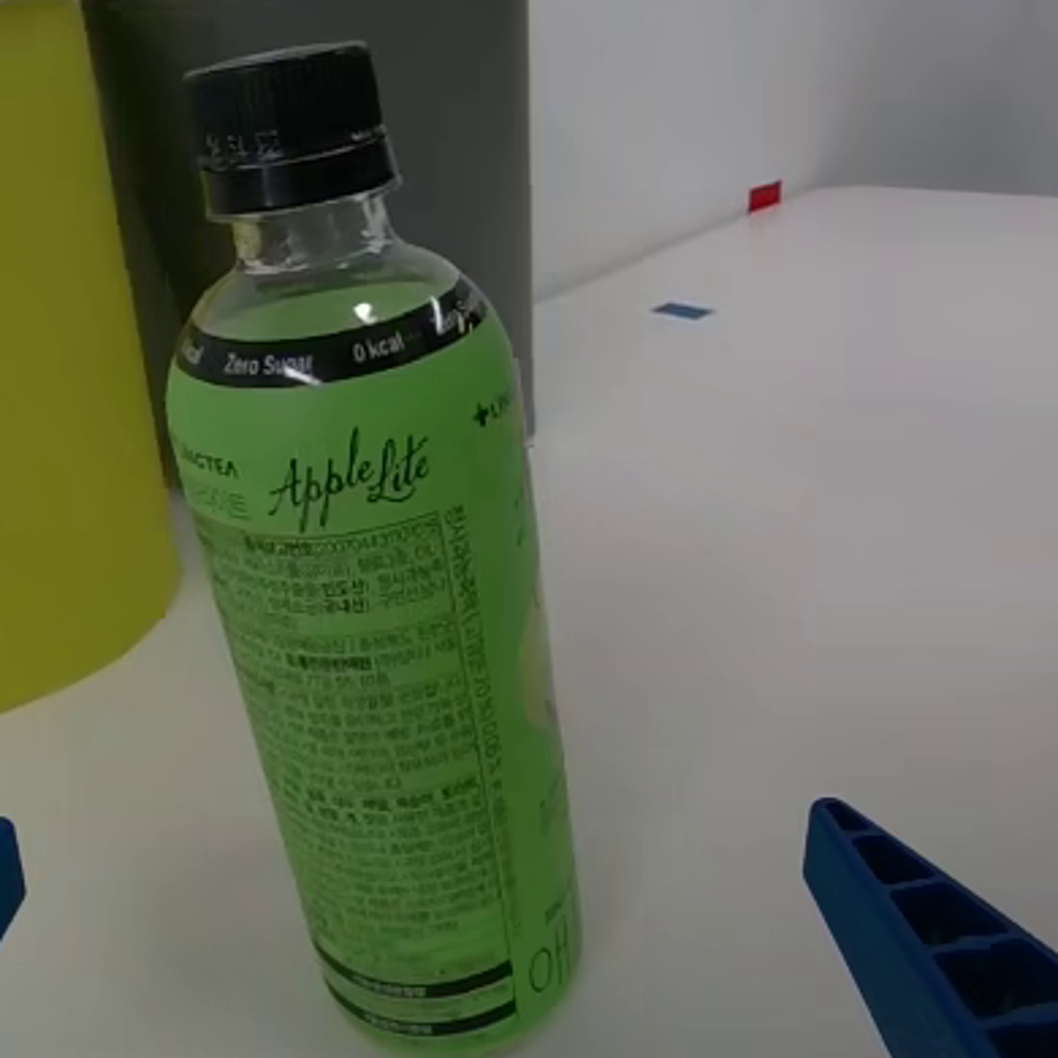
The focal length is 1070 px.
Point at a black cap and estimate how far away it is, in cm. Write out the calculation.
Pixel: (310, 126)
Edges: (198, 147), (379, 110)
Span in the image = √((379 - 198)² + (147 - 110)²) = 185 px
Real span ≈ 2.9 cm
Distance from the camera = focal length · real span / span in the image = 1070 · 2.9 / 185 = 16.8 cm
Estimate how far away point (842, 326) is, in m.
0.603
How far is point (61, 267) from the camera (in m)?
0.348
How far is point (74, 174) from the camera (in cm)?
35.1
